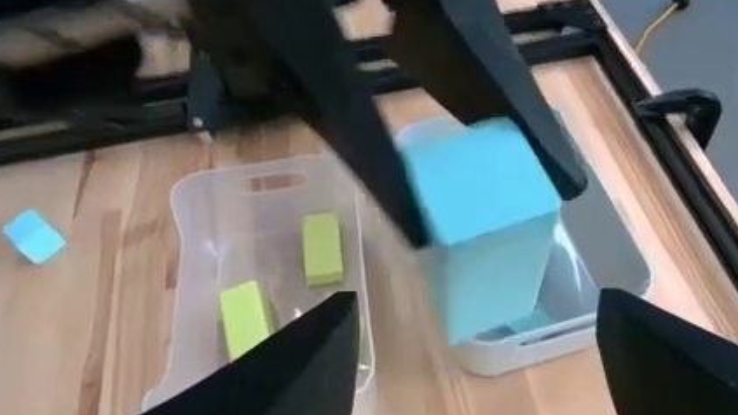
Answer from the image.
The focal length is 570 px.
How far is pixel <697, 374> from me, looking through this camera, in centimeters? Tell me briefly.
The distance from the camera to pixel <697, 374> is 6.9 cm.
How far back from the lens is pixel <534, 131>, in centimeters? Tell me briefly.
Pixel <534, 131> appears at a camera distance of 13.3 cm.
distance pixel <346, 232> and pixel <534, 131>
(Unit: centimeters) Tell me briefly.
From pixel <346, 232> to pixel <534, 131> it is 37.4 cm.
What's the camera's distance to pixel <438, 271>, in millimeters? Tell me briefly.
Looking through the camera, pixel <438, 271> is about 131 mm away.
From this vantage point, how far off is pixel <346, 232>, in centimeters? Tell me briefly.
Measured from the camera, pixel <346, 232> is 50.0 cm away.
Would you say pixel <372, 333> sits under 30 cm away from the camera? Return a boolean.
False
